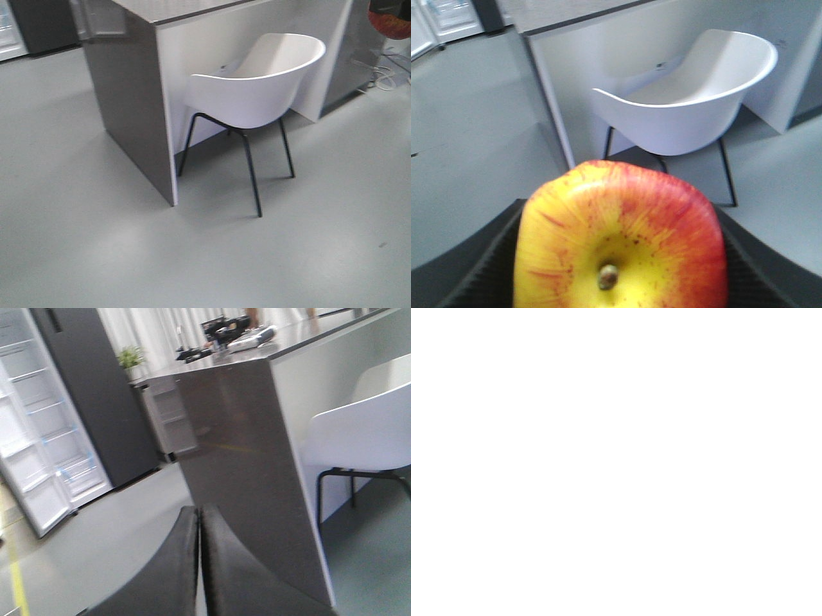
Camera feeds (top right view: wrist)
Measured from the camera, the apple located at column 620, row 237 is 0.09 m away.
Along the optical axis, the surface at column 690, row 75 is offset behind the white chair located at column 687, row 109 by 0.51 m.
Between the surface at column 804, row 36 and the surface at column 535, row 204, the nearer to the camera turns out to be the surface at column 535, row 204.
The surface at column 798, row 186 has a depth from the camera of 1.49 m.
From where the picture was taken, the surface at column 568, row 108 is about 1.14 m away.
